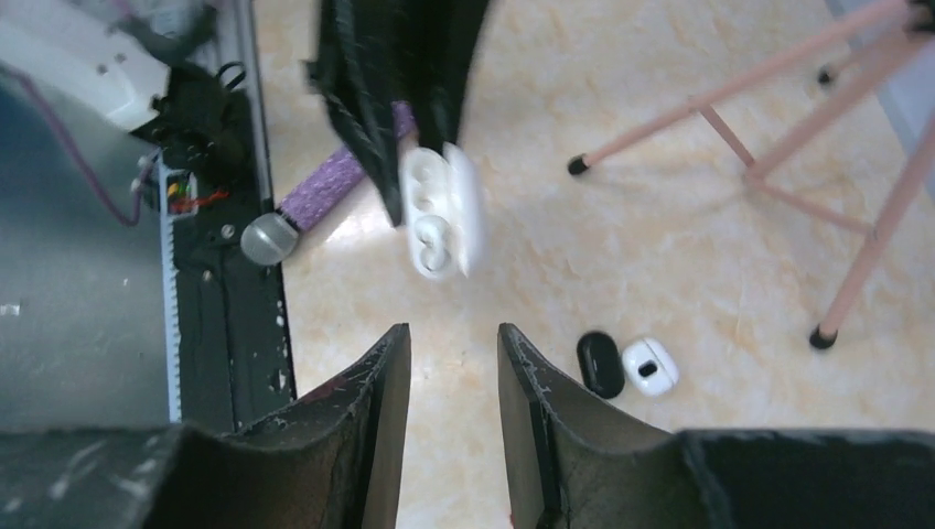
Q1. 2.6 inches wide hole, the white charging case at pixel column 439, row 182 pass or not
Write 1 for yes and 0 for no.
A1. 1

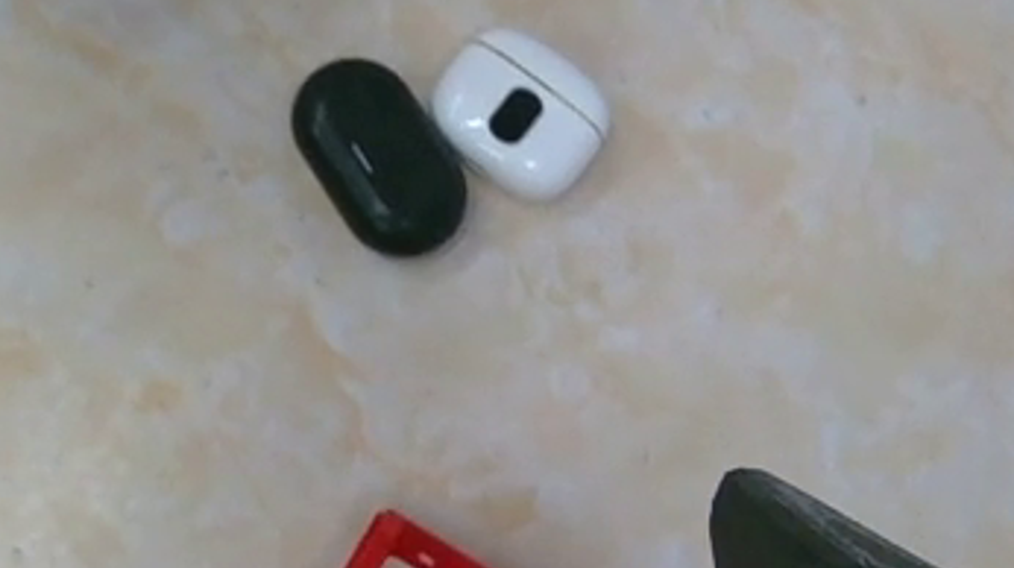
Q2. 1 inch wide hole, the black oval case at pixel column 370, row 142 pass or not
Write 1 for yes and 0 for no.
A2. 0

